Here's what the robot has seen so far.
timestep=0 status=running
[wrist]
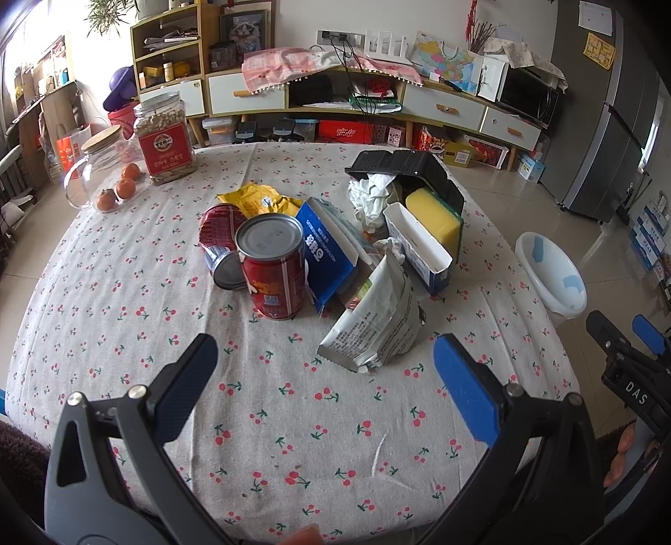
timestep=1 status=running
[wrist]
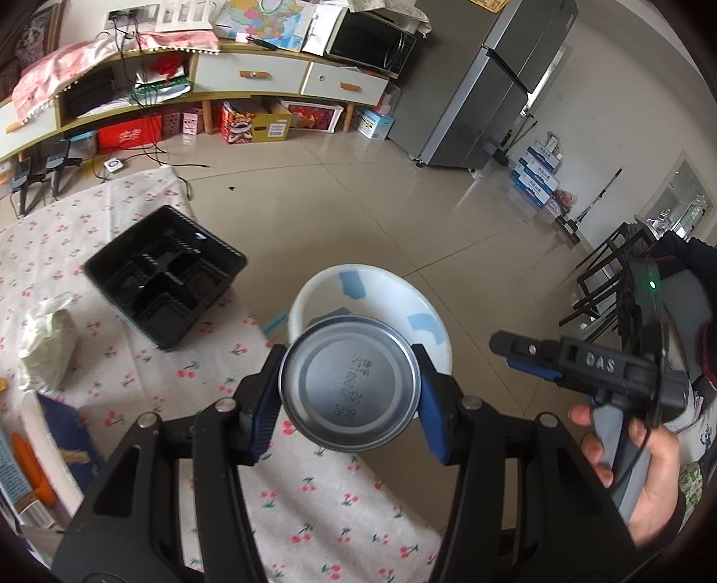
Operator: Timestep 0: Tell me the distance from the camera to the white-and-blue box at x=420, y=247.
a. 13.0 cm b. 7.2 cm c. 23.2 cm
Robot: c. 23.2 cm
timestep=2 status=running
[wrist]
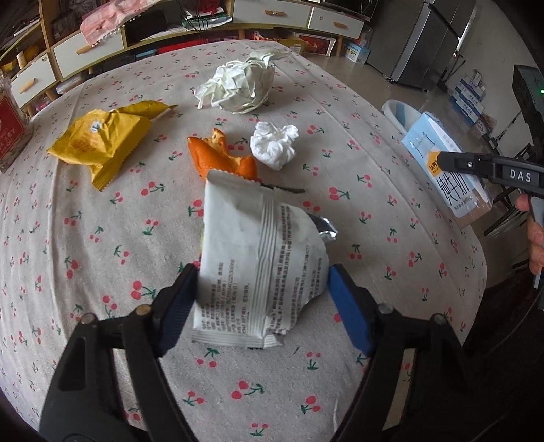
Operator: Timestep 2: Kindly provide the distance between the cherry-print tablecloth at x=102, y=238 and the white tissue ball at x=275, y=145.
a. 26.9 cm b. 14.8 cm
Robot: b. 14.8 cm
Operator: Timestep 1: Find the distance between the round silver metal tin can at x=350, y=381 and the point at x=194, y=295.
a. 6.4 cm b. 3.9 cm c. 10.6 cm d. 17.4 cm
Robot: d. 17.4 cm
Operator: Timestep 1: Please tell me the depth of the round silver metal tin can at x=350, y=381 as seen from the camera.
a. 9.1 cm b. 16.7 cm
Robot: a. 9.1 cm
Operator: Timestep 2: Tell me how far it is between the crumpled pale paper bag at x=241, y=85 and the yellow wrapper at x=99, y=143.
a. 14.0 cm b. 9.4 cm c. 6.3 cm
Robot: a. 14.0 cm
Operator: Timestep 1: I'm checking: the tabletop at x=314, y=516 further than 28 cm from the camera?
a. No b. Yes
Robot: a. No
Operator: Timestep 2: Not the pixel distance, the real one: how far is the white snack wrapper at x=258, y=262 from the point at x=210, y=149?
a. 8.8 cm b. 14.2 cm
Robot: a. 8.8 cm
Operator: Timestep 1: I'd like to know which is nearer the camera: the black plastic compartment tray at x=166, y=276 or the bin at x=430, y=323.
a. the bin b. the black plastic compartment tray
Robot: b. the black plastic compartment tray
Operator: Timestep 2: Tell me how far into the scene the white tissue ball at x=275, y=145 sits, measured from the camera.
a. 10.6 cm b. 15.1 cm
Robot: b. 15.1 cm
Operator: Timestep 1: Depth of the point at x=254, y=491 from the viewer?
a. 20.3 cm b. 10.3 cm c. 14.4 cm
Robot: c. 14.4 cm
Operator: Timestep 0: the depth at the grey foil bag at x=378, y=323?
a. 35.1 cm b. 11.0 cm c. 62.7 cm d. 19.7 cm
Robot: d. 19.7 cm
